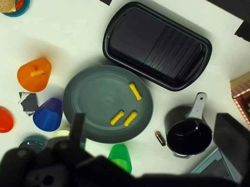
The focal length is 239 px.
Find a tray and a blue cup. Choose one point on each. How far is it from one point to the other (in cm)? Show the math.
Tray: at (140, 34), depth ~ 57.9 cm
Blue cup: at (47, 118), depth ~ 64.9 cm
Gap in the image plane ~ 32.3 cm
Depth gap = 64.9 - 57.9 = 7.0 cm
Straight-line distance = sqrt(gap in the image plane**2 + depth gap**2) = sqrt(32.3**2 + 7.0**2) = 33.0 cm
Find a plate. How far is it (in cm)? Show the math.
Pixel: (95, 96)
Opposite edges: (63, 104), (153, 104)
Span in pixels = 153 - 63 = 90 px
Actual span ~ 24.8 cm
Distance = focal length * actual span / span in pixels = 239 * 24.8 / 90 = 65.9 cm
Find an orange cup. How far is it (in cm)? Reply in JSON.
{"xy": [30, 82], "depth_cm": 57.3}
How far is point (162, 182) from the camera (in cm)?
9.4
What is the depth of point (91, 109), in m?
0.696
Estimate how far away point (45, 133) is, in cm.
77.1
